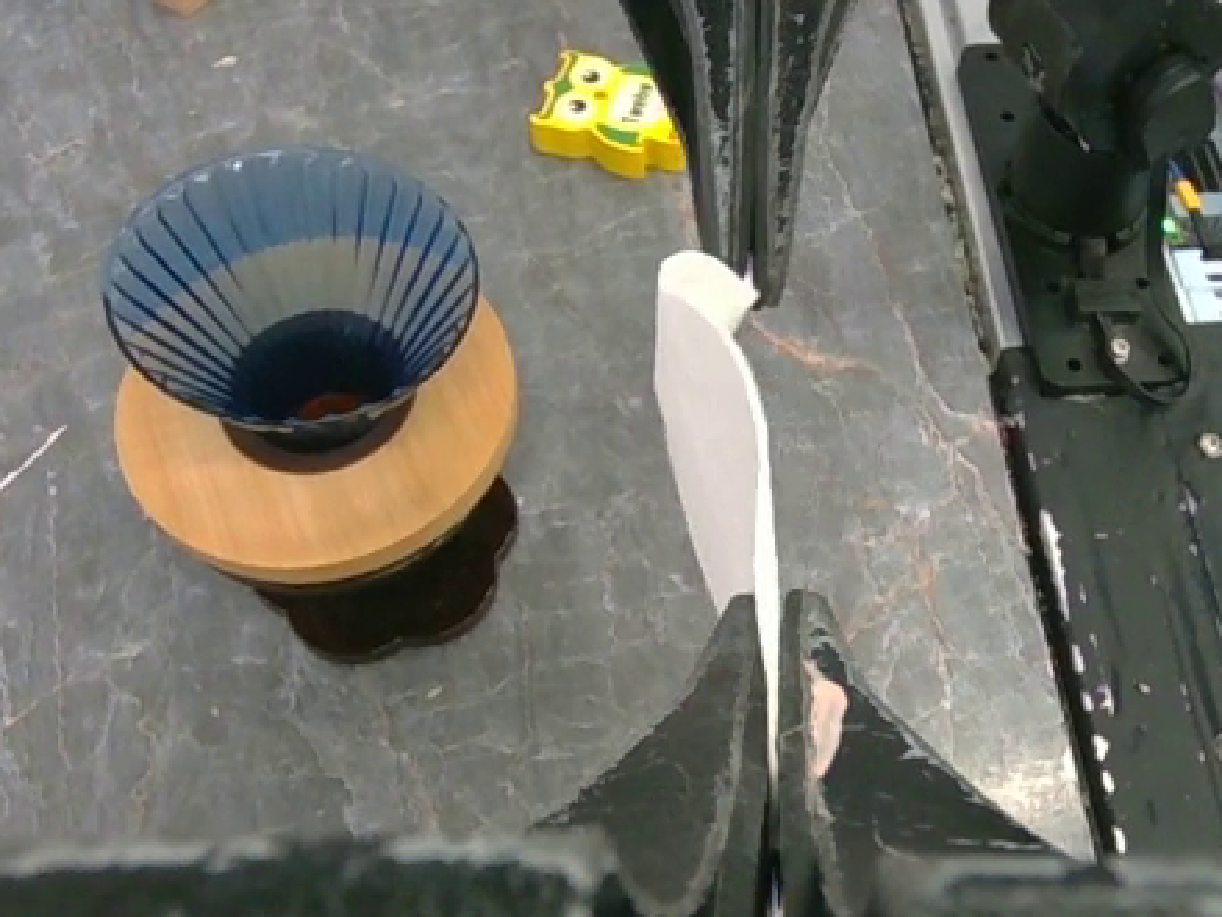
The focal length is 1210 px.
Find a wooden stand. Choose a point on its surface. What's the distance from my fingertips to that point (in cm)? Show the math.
Where the fingertips would meet: pixel (778, 621), depth ≈ 14.9 cm
Wooden stand: pixel (362, 529), depth ≈ 34.9 cm
Forward = object depth - fingertip depth = 34.9 - 14.9 = 20.0 cm
Right of the fingertips ≈ -12.4 cm
Down from the fingertips ≈ -0.2 cm
Distance = sqrt(forward^2 + right^2 + down^2) = sqrt(20.0^2 + (-12.4)^2 + (-0.2)^2) = 23.5 cm
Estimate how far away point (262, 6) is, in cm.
57.8
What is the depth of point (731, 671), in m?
0.115
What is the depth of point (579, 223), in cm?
52.9
